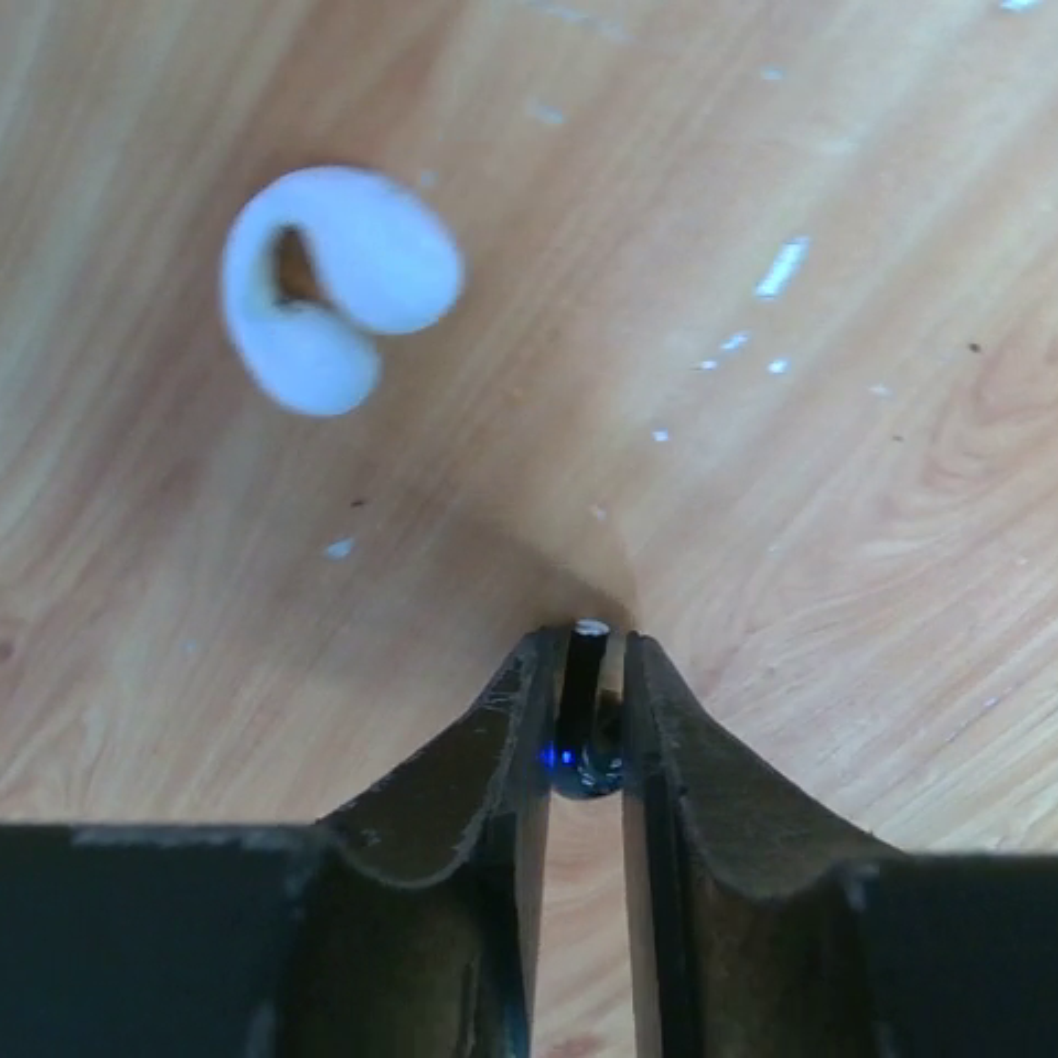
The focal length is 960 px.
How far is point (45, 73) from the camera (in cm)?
9.4
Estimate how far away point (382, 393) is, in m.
0.120
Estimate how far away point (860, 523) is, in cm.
14.6
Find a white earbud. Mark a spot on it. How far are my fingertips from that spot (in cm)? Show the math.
Where the fingertips would meet: pixel (588, 650), depth ≈ 14.9 cm
White earbud: pixel (382, 243), depth ≈ 9.9 cm
Ahead = object depth - fingertip depth = 9.9 - 14.9 = -5.0 cm
Right of the fingertips ≈ -2.1 cm
Down from the fingertips ≈ -4.8 cm
Total distance = √(ahead² + right² + down²) = √((-5.0)² + (-2.1)² + (-4.8)²) = 7.2 cm
